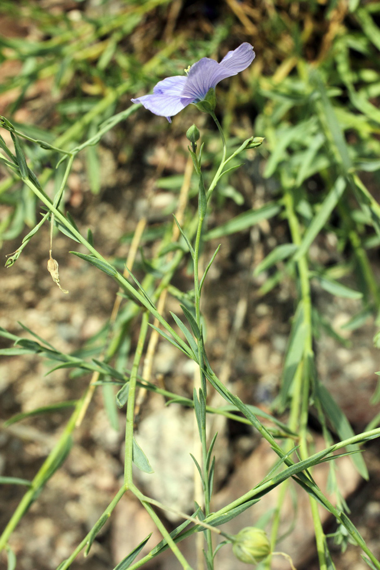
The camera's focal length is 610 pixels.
Q1. How far does the narrow leaf located at x=340, y=426 extend at its longest?
A1. roughly 0.029 meters

Q2. I need the width of the narrow leaf located at x=340, y=426.
A2. roughly 0.004 meters

